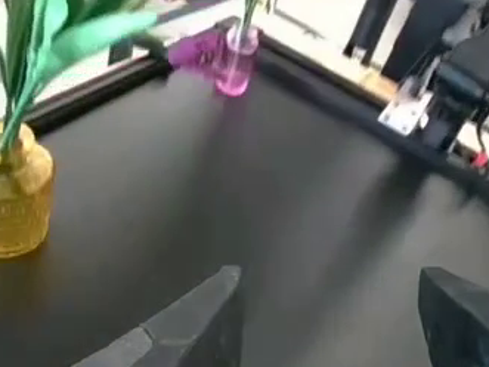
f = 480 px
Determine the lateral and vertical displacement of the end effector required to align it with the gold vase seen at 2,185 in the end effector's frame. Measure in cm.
left: 21.9 cm and down: 5.0 cm
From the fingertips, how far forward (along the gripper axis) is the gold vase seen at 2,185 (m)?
0.230 m
